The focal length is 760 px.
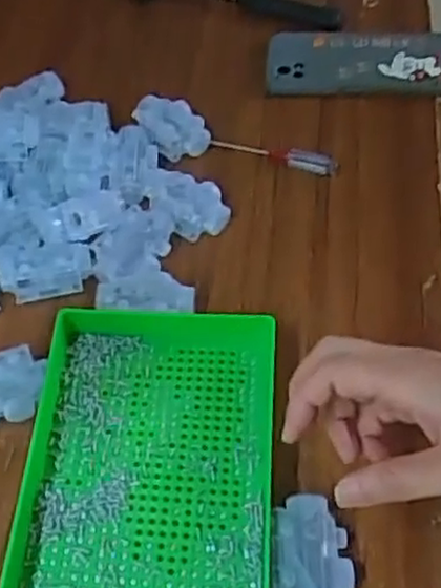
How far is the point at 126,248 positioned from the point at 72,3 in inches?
12.32

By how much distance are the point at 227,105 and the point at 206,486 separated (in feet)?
1.479

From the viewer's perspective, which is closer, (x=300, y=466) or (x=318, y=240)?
(x=300, y=466)

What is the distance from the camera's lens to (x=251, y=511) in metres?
0.459

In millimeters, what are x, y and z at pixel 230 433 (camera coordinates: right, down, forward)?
(6, 88, 489)

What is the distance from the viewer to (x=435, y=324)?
54.1 centimetres

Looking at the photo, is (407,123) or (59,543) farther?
(407,123)

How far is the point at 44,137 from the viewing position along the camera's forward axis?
0.614 metres

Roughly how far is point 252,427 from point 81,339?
13.3 cm

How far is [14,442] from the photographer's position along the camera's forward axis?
50.5 centimetres

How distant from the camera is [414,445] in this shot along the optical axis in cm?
42.7

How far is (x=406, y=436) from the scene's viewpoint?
0.428m

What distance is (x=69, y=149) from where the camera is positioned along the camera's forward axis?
597 millimetres

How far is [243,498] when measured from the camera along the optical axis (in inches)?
18.28

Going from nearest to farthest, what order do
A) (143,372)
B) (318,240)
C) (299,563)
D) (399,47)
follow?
(299,563)
(143,372)
(318,240)
(399,47)

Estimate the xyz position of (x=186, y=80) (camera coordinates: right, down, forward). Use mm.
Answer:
(-36, -221, 787)

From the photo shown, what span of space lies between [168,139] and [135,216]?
0.089m

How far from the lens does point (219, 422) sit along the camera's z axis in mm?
493

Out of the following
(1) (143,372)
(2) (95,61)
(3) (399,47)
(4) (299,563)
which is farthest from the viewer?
(2) (95,61)

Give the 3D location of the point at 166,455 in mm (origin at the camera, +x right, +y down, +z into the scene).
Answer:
(-34, 101, 482)

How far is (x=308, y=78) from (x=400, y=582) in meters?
0.409

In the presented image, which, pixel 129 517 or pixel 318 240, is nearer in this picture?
pixel 129 517

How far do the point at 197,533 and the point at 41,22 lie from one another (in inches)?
20.63
